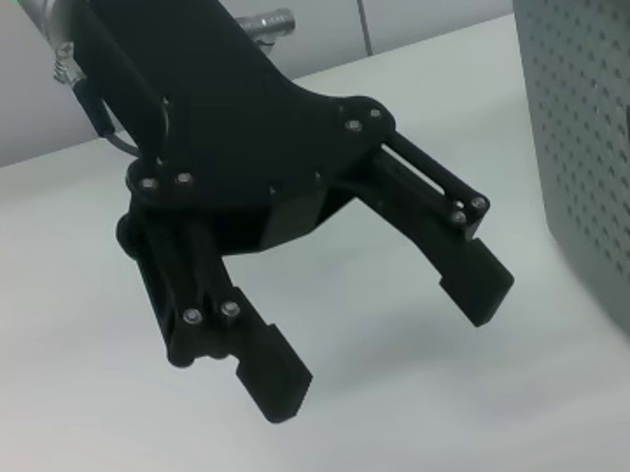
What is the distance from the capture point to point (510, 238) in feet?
1.644

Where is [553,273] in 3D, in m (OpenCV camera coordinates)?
(0.105, 0.016, 0.467)

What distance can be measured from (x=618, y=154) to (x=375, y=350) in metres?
0.136

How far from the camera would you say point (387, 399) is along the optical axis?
41.6 cm

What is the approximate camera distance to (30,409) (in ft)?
1.507

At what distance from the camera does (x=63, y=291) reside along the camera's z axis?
1.791ft

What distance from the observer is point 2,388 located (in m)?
0.479

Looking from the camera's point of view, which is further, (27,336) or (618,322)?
(27,336)

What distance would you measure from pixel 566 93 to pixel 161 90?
0.517ft

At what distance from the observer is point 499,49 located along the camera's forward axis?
71.4 cm

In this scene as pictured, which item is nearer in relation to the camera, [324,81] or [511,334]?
[511,334]

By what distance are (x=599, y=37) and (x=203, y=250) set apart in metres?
0.151

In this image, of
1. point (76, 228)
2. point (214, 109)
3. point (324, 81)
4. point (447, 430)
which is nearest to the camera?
point (214, 109)

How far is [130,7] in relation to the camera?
346 millimetres

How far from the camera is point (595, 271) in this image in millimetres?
424

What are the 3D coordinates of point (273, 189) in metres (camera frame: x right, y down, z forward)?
(-0.013, -0.014, 0.322)

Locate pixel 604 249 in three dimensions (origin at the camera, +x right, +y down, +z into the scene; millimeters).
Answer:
(109, 5, 403)

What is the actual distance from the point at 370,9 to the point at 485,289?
0.446 meters

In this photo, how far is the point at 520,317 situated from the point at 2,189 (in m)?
0.376

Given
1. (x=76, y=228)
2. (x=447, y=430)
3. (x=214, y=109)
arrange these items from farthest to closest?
(x=76, y=228)
(x=447, y=430)
(x=214, y=109)

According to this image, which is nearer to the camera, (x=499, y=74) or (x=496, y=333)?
(x=496, y=333)

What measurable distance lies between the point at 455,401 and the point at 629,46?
151 mm

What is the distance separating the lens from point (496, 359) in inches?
16.68
